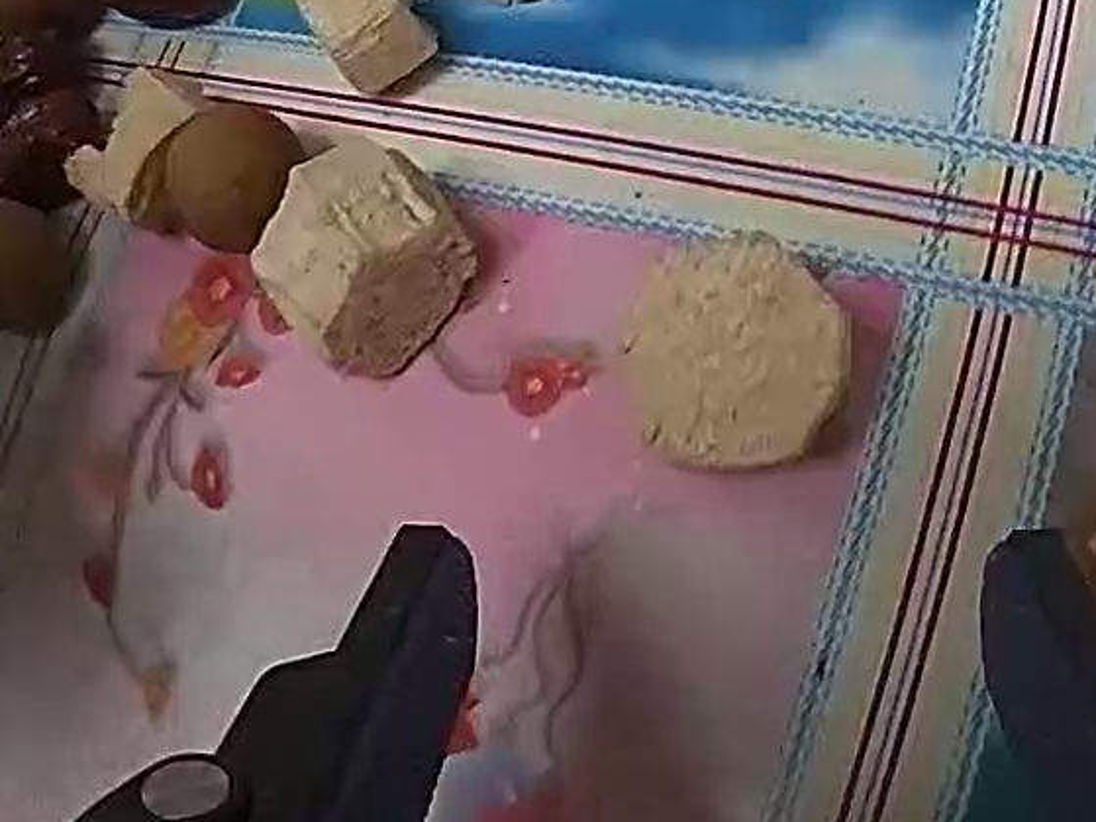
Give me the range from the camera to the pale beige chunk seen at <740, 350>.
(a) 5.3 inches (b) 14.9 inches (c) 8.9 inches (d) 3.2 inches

(a)

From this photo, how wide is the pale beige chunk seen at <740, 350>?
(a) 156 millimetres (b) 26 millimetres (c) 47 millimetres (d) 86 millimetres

(b)

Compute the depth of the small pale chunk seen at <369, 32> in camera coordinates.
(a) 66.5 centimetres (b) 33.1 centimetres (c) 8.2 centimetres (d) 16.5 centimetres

(d)

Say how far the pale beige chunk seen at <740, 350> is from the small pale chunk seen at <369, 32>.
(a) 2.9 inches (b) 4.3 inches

(a)

